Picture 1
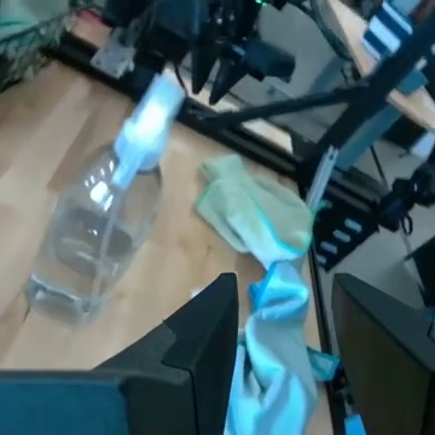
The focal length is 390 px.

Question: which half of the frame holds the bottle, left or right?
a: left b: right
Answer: a

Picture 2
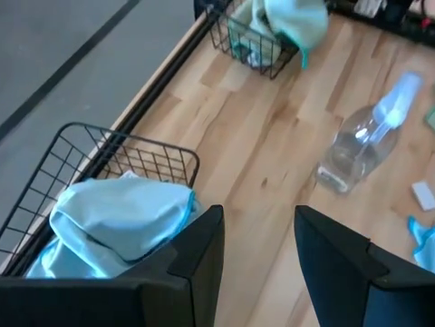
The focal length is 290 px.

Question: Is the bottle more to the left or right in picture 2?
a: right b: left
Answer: a

